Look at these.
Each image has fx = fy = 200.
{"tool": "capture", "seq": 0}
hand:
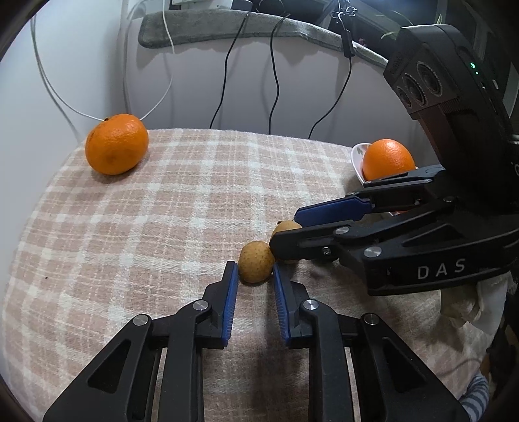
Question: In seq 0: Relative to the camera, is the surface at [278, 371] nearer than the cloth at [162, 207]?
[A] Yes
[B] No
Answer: A

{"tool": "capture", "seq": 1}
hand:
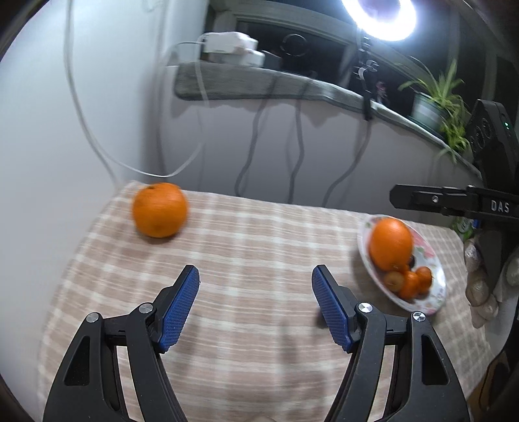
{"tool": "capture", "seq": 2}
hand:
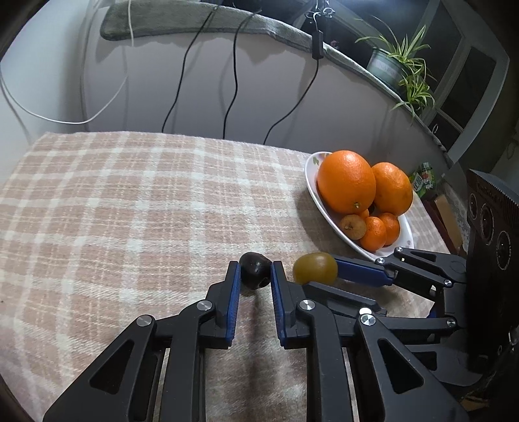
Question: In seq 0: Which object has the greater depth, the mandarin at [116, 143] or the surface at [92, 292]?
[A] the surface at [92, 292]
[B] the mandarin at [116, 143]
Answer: B

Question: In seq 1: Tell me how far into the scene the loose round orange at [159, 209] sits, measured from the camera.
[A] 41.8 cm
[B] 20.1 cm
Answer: B

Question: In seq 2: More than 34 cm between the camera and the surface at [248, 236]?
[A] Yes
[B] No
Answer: B

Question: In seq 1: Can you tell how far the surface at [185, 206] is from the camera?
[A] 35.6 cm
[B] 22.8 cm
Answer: B

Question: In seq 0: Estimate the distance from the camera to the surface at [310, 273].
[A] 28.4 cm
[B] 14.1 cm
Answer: B

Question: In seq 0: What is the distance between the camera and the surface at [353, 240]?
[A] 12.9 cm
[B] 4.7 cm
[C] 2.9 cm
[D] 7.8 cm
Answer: D

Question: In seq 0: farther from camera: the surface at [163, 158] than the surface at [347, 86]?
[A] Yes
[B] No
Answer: B

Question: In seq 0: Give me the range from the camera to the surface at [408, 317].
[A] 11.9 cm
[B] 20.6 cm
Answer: A

